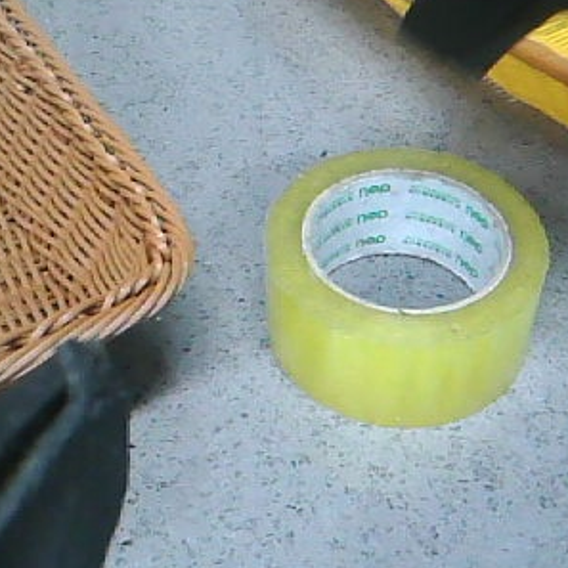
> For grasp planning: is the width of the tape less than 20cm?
Yes
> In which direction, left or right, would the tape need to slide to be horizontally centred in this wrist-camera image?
Left
